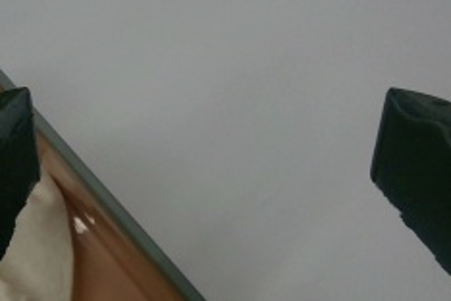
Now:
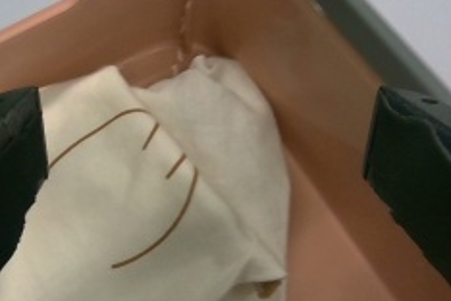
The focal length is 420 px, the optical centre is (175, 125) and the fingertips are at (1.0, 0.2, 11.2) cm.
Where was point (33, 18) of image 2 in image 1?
out of view
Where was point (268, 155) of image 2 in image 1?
[52, 235]
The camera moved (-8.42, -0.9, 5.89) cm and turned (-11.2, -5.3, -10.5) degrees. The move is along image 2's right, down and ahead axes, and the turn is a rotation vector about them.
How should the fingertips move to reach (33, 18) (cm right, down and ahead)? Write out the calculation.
Same point in image 1: out of view, so can't triangulate
Depth ≈ 16.5 cm
Right of the camera = (x - centre x) * depth / focal length = (33 - 175) * 16.5 / 420 = -5.6 cm
Down from the camera = (y - centre y) * depth / focal length = (18 - 125) * 16.5 / 420 = -4.2 cm
Offset = (right, down, depth) - fingertips = (-5.6, -4.2, 16.5) - (1.0, 0.2, 11.2) = (-6.6, -4.4, 5.3) cm
If I closed now, would that point be between the fingertips? no
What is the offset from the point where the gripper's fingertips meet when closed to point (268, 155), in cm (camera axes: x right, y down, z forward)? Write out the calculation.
Same point in image 1: (52, 235)
Lens distortion: small
With the camera's turn undone = (52, 235) rotated by (11.2, 5.3, 10.5) degrees = (86, 130)
Disparity in x = 86 - 268 = -182 px
Pixels from centre = 86 - 175 = -89 px
Depth = (focal length * move right - pixels from centre * move ahead) / disparity = (420 * (-8.42) - (-89) * 5.89) / (-182) = (-3536.4 - (-524.21)) / (-182) = -3012.19 / (-182) = 16.6 cm
Right of the camera = (x - centre x) * depth / focal length = (268 - 175) * 16.6 / 420 = 3.7 cm
Down from the camera = (y - centre y) * depth / focal length = (155 - 125) * 16.6 / 420 = 1.2 cm
Offset = (right, down, depth) - fingertips = (3.7, 1.2, 16.6) - (1.0, 0.2, 11.2) = (2.7, 1.0, 5.4) cm
If I closed now, would that point be between the fingertips? no
